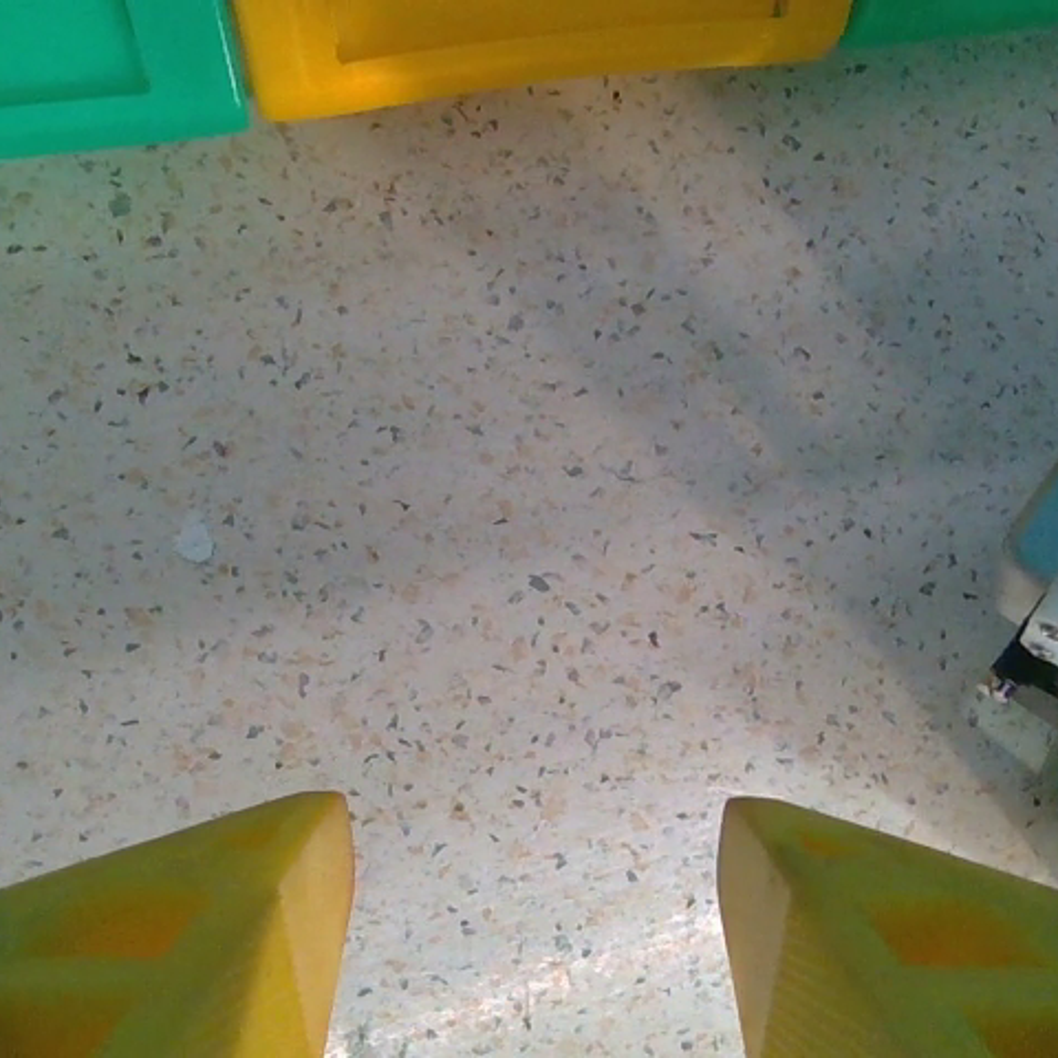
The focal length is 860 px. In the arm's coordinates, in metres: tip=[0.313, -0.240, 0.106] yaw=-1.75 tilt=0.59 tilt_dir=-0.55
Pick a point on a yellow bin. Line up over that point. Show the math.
Yellow bin: at (523, 45)
Spot straight below the gripper: (433, 720)
Gap right in the picture ≈ 0.011 m
Gap up in the picture ≈ 0.130 m
Picture right, in the arm's axes = (cos(yaw), sin(yaw)) = (cos(-1.75), sin(-1.75)) = (-0.178, -0.984)
Picture up, in the arm's axes = (-sin(yaw), cos(yaw)) = (0.984, -0.178)
Move = gap right × picture right + gap up × picture up = 0.011 × (-0.178, -0.984) + 0.130 × (0.984, -0.178) = (0.126, -0.034) m
New position = tip + move = (0.313, -0.240) + (0.126, -0.034) = (0.439, -0.274) m
Distance to move = √(0.126² + (-0.034)²) = 0.131 m
Already lined up (within 0.02 m)? 0.131 ≥ 0.02, so no
